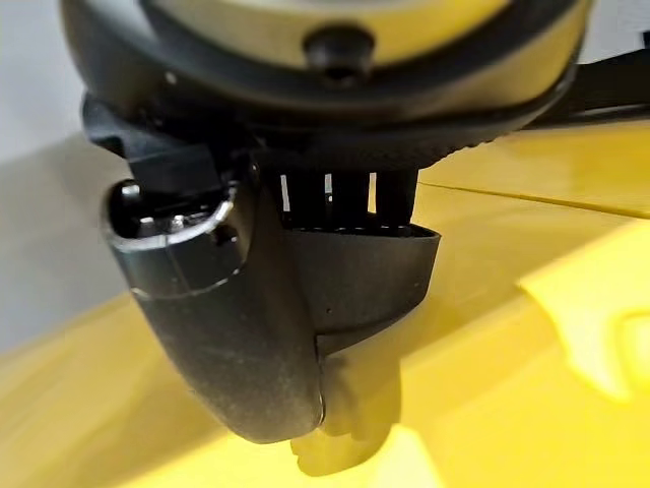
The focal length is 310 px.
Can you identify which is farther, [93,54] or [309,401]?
[309,401]

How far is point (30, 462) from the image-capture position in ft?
0.485

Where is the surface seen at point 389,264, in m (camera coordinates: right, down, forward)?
(0.020, 0.003, 0.096)

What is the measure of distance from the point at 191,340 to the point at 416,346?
0.086 meters

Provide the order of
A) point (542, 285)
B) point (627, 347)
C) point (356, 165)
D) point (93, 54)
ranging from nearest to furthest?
point (93, 54), point (356, 165), point (627, 347), point (542, 285)

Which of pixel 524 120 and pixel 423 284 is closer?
pixel 524 120

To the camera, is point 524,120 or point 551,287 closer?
point 524,120

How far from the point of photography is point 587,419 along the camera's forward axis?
8.2 centimetres

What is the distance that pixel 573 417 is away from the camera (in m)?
0.083

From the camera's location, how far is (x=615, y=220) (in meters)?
0.140

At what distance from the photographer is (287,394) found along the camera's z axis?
0.073 metres

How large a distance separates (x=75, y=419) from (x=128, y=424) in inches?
1.92

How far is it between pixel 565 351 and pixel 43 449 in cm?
23.8

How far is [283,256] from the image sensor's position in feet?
0.222

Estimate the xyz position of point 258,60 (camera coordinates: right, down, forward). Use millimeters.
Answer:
(-10, -29, 46)

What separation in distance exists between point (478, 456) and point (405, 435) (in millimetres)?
20

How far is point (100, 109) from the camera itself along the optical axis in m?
0.057

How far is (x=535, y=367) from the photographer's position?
99 millimetres

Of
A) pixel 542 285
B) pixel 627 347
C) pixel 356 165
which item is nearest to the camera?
pixel 356 165

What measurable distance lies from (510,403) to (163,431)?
13.2 cm

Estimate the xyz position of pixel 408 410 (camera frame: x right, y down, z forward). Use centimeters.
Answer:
(2.7, 5.1, 10.1)

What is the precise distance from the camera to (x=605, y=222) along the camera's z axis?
141mm

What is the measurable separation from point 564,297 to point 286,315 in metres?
0.111
